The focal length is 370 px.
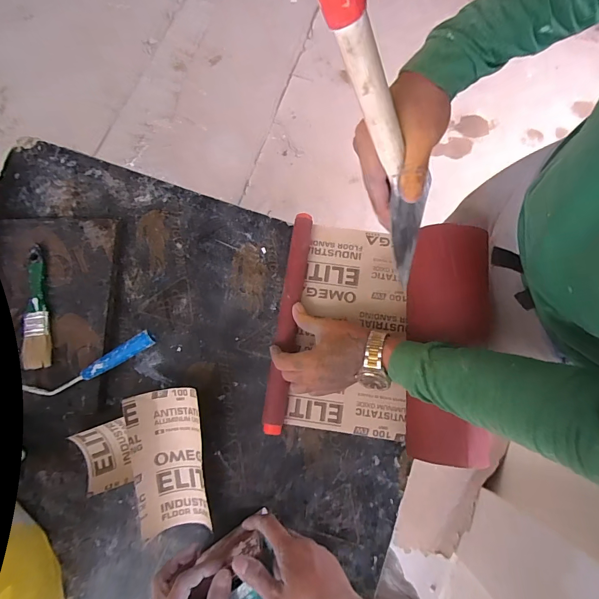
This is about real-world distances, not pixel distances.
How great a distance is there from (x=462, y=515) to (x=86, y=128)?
6.731ft

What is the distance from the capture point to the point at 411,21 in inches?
62.59

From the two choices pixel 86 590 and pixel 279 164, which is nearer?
pixel 86 590

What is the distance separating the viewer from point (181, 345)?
0.560 meters

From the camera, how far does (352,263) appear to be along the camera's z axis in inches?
22.64

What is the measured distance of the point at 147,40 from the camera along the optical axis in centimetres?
165.4

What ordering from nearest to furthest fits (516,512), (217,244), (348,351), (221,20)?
(348,351) → (217,244) → (516,512) → (221,20)

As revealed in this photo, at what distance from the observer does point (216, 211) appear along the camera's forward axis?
1.964 feet

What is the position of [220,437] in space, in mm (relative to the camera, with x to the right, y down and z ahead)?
(-114, 199, 533)

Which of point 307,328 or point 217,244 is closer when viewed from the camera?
point 307,328

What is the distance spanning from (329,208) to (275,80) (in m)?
0.636

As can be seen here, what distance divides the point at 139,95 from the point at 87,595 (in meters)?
1.696

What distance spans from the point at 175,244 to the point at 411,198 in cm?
39.1

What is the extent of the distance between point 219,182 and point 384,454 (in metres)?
1.308

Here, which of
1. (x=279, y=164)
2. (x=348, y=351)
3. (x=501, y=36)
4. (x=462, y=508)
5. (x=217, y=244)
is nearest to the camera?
(x=501, y=36)

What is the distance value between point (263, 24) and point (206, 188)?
80.9 centimetres

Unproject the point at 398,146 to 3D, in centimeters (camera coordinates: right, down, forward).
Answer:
(8.8, -13.5, 32.8)

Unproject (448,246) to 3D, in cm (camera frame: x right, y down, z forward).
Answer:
(19.9, -7.0, 49.3)

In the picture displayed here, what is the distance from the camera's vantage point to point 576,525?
83.3 centimetres

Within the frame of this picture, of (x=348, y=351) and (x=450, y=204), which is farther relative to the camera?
(x=450, y=204)

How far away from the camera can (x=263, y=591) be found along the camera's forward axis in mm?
373

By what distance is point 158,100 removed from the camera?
155.6 cm

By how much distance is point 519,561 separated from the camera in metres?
0.925
